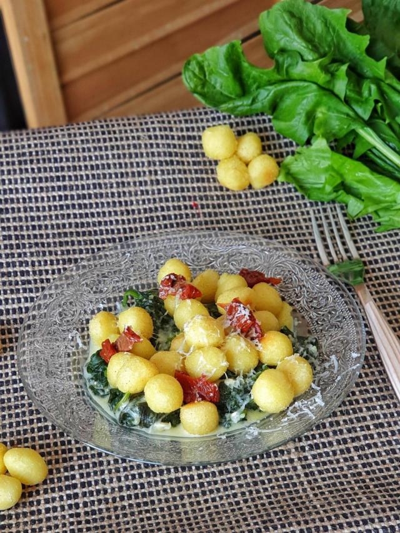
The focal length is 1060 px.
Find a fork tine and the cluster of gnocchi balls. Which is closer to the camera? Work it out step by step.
Fork tine: at (319, 241), depth ≈ 74.0 cm
Cluster of gnocchi balls: at (205, 348), depth ≈ 57.8 cm
Comparison: 57.8 < 74.0
Closer to the camera: cluster of gnocchi balls
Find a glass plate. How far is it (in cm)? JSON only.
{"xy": [140, 268], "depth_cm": 67.4}
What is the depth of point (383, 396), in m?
0.650
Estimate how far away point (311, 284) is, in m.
0.668
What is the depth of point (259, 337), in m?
0.594
